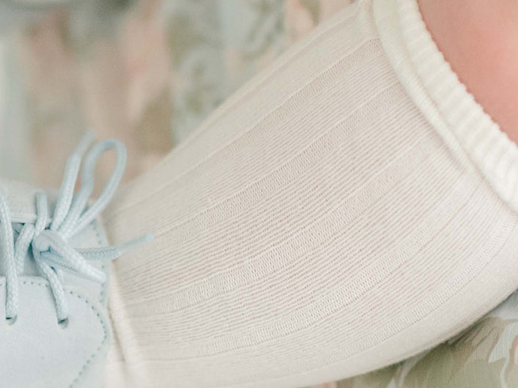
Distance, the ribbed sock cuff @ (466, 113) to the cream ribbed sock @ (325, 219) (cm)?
4.1 centimetres
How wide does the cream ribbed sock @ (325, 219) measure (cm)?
7.2 centimetres
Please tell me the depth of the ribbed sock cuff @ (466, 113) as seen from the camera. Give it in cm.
25.8 centimetres
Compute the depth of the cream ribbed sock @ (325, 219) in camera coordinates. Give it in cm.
27.3 centimetres
